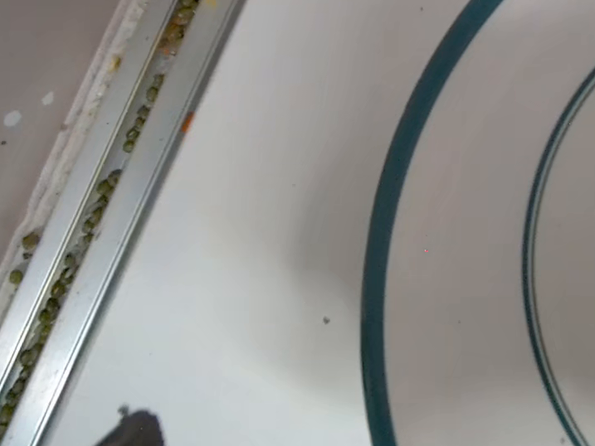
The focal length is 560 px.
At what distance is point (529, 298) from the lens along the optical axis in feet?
0.392

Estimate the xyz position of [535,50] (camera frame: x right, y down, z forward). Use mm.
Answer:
(53, -36, 115)

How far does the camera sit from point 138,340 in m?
0.158

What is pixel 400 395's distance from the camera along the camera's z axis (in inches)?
5.12

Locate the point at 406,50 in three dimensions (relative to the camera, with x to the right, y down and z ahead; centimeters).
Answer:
(2.5, -3.8, 12.6)

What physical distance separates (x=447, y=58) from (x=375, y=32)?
29 mm

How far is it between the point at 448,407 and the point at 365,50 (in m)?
0.079

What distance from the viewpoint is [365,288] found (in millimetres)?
114

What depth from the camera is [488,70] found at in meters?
0.119

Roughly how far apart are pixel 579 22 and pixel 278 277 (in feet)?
0.294

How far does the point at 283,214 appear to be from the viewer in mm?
141

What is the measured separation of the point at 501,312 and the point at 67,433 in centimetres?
11.2

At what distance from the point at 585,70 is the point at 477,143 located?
29mm

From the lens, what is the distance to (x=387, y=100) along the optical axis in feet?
0.423

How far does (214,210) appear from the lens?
148 millimetres

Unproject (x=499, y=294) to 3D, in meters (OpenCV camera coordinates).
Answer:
(0.045, 0.015, 0.122)

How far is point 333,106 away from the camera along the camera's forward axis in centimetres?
13.4

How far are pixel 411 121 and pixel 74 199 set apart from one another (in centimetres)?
14.9
